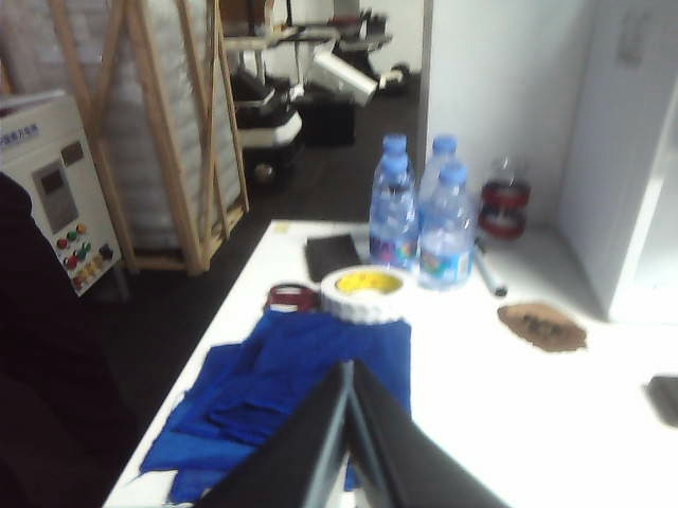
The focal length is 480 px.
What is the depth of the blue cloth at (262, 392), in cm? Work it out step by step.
Physical span ≈ 26.6 cm
Endpoints: (158, 435), (410, 332)
Apparent span = √((410 - 158)² + (435 - 332)²) = 272 px
Distance from the camera = focal length · physical span / apparent span = 480 · 26.6 / 272 = 46.9 cm
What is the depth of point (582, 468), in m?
0.40
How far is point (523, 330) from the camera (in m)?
0.55
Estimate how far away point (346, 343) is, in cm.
50.3
